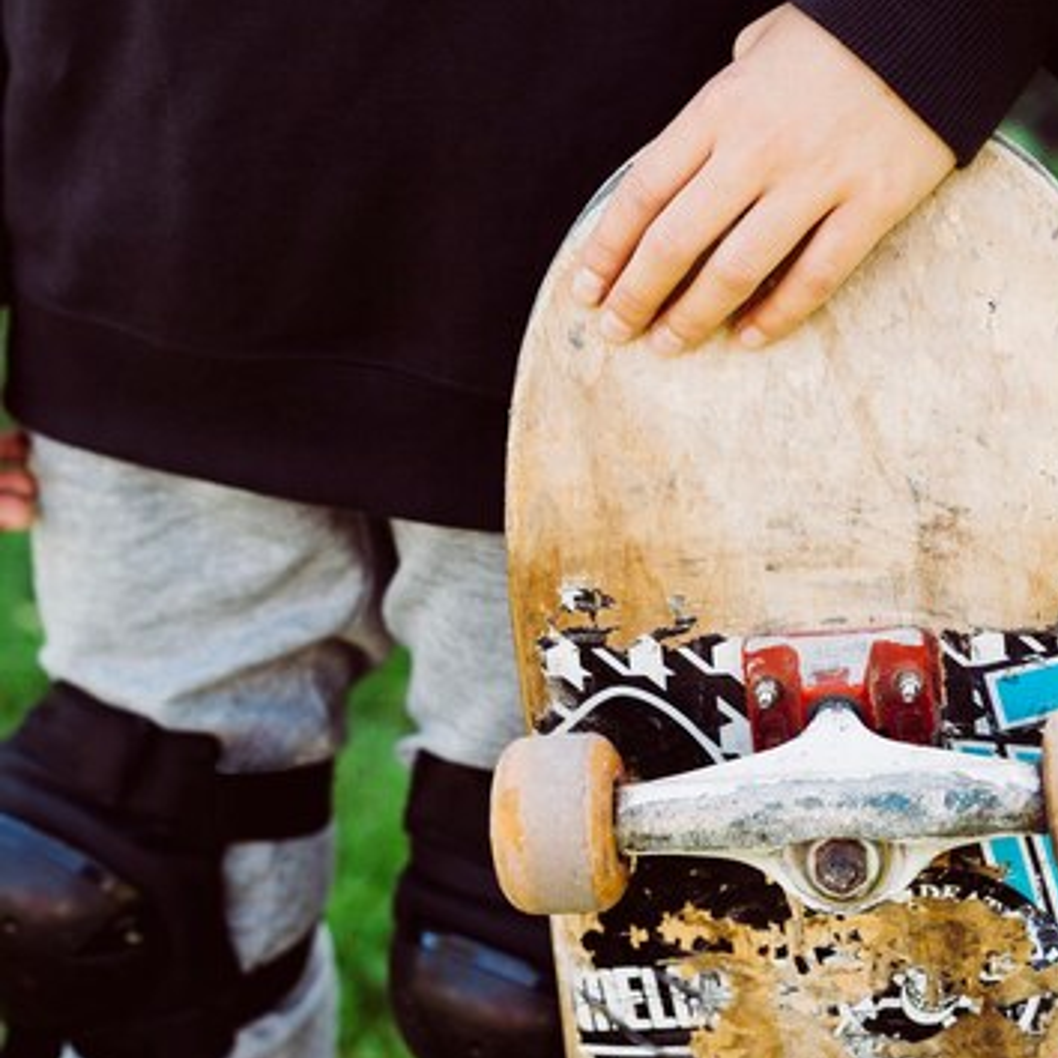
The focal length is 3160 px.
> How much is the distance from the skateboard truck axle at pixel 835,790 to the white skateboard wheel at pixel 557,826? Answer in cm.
Straight line: 8 cm.
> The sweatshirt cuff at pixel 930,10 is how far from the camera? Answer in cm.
Depth: 99 cm.
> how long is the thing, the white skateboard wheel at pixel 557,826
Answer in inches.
Somewhere around 2 in.
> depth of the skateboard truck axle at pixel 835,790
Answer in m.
About 0.94 m.
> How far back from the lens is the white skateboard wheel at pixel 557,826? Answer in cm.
Approximately 95 cm.
